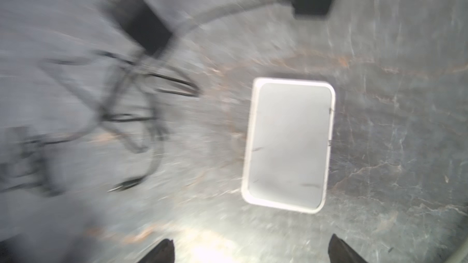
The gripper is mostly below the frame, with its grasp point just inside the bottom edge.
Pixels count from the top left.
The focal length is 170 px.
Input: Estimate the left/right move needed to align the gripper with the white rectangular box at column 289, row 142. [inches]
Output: right by 1.4
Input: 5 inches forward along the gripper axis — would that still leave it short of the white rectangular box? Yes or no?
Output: no
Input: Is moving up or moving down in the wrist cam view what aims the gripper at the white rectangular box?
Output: up
